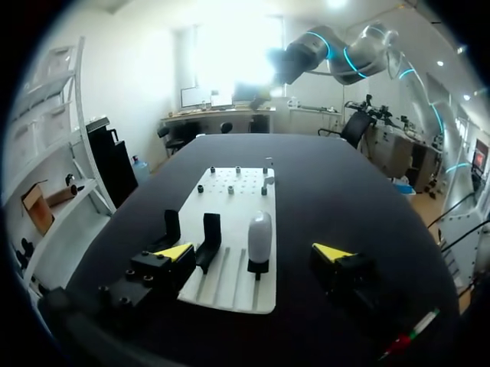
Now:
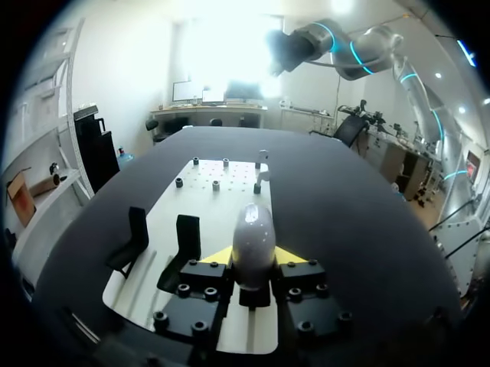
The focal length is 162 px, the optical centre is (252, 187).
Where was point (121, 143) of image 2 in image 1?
[134, 151]
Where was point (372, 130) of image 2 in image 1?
[379, 124]
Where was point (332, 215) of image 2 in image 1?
[326, 210]
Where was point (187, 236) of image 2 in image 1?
[210, 229]
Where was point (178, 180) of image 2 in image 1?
[199, 186]
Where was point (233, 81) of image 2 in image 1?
[240, 83]
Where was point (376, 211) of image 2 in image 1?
[368, 205]
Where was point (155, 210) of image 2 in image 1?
[183, 211]
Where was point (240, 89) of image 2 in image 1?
[247, 90]
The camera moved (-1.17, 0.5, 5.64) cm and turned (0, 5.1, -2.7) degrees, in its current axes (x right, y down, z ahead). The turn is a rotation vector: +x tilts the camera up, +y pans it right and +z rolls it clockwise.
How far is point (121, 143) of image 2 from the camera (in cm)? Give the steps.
Same point in image 1: (134, 151)
Lens distortion: too large to triangulate
Estimated depth ~ 145.6 cm
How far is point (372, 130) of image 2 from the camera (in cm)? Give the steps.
Same point in image 1: (379, 124)
Lens distortion: too large to triangulate
Estimated depth ~ 144.4 cm
